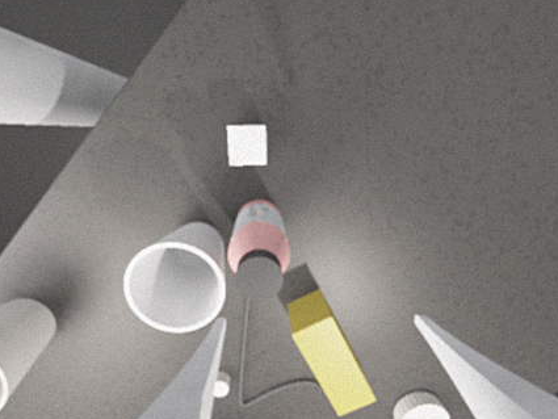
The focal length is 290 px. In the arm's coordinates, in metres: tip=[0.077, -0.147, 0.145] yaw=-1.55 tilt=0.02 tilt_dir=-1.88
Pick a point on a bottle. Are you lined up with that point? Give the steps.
Bottle: at (259, 251)
Where the gripper would land: (292, 231)
Error right in the picture: about -0.032 m
Error up in the picture: about 0.026 m (measured parallel to the ground, though from here the point appears below the landing spot)
Picture right, in the arm's axes = (cos(yaw), sin(yaw)) = (cos(-1.55), sin(-1.55)) = (0.021, -1.000)
Picture up, in the arm's axes = (-sin(yaw), cos(yaw)) = (1.000, 0.021)
Move = error right * picture right + error up * picture up = -0.032 * (0.021, -1.000) + 0.026 * (1.000, 0.021) = (0.025, 0.033) m
Goal = tip + move = (0.077, -0.147) + (0.025, 0.033) = (0.102, -0.114) m
Distance to move = sqrt(0.025^2 + 0.033^2) = 0.041 m
Lined up (within 0.02 m)? 0.041 >= 0.02, so no
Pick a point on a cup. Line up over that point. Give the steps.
Cup: at (179, 279)
Where the gripper would land: (292, 231)
Error right in the picture: about -0.111 m
Error up in the picture: about -0.037 m
Picture right, in the arm's axes = (cos(yaw), sin(yaw)) = (cos(-1.55), sin(-1.55)) = (0.021, -1.000)
Picture up, in the arm's axes = (-sin(yaw), cos(yaw)) = (1.000, 0.021)
Move = error right * picture right + error up * picture up = -0.111 * (0.021, -1.000) + (-0.037) * (1.000, 0.021) = (-0.039, 0.110) m
Goal = tip + move = (0.077, -0.147) + (-0.039, 0.110) = (0.038, -0.037) m
Distance to move = sqrt((-0.039)^2 + 0.110^2) = 0.117 m
Lined up before moving (within 0.02 m)? 0.117 >= 0.02, so no
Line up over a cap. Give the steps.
Cap: at (221, 384)
Where the gripper would land: (292, 231)
Error right in the picture: about -0.080 m
Error up in the picture: about -0.175 m
Picture right, in the arm's axes = (cos(yaw), sin(yaw)) = (cos(-1.55), sin(-1.55)) = (0.021, -1.000)
Picture up, in the arm's axes = (-sin(yaw), cos(yaw)) = (1.000, 0.021)
Move = error right * picture right + error up * picture up = -0.080 * (0.021, -1.000) + (-0.175) * (1.000, 0.021) = (-0.177, 0.076) m
Goal = tip + move = (0.077, -0.147) + (-0.177, 0.076) = (-0.100, -0.071) m
Distance to move = sqrt((-0.177)^2 + 0.076^2) = 0.193 m
Lined up before moving (within 0.02 m)? 0.193 >= 0.02, so no
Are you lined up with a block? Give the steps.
Block: at (247, 145)
Where the gripper would land: (292, 231)
Error right in the picture: about -0.041 m
Error up in the picture: about 0.088 m
Picture right, in the arm's axes = (cos(yaw), sin(yaw)) = (cos(-1.55), sin(-1.55)) = (0.021, -1.000)
Picture up, in the arm's axes = (-sin(yaw), cos(yaw)) = (1.000, 0.021)
Move = error right * picture right + error up * picture up = -0.041 * (0.021, -1.000) + 0.088 * (1.000, 0.021) = (0.087, 0.043) m
Goal = tip + move = (0.077, -0.147) + (0.087, 0.043) = (0.164, -0.104) m
Distance to move = sqrt(0.087^2 + 0.043^2) = 0.097 m
Lined up (within 0.02 m)? 0.097 >= 0.02, so no
